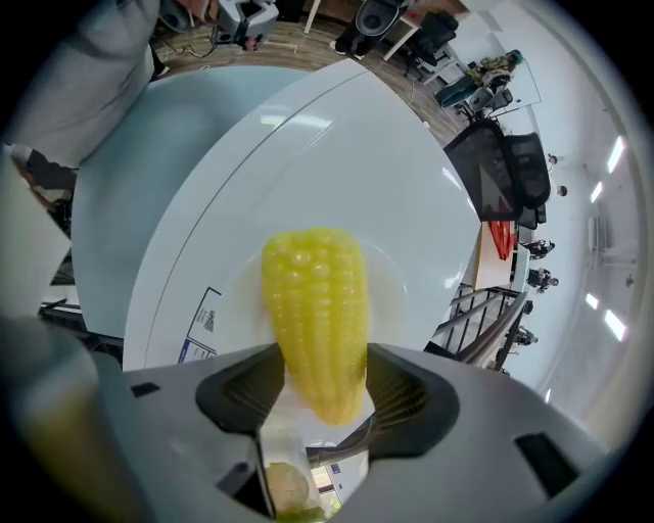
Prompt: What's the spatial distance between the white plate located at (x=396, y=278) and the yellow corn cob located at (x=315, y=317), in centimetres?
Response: 10.7 centimetres

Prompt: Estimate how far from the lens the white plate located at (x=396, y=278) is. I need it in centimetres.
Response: 15.1 centimetres

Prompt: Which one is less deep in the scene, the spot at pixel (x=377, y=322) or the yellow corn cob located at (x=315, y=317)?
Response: The yellow corn cob located at (x=315, y=317)

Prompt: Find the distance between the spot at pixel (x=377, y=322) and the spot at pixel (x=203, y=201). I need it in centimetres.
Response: 18.8 centimetres

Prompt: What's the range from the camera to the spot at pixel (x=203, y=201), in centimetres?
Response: 9.2 centimetres

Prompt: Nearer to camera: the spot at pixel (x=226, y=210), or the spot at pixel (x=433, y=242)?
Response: The spot at pixel (x=226, y=210)

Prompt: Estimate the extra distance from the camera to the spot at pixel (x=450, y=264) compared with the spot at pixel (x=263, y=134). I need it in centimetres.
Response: 8.8 centimetres

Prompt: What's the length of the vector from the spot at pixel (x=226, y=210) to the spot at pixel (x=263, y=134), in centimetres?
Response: 6.9 centimetres

